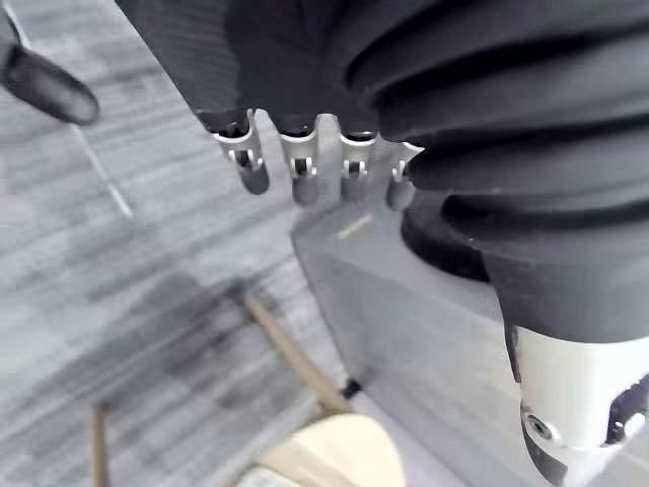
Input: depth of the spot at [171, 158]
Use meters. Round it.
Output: About 0.57 m.
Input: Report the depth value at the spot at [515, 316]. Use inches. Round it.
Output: About 3 in.
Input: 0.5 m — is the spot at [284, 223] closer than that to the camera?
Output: Nope.
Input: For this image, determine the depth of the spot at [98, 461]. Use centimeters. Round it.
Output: About 50 cm.
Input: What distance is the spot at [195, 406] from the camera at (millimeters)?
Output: About 733 mm.
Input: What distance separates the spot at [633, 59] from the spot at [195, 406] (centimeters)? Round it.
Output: About 88 cm.
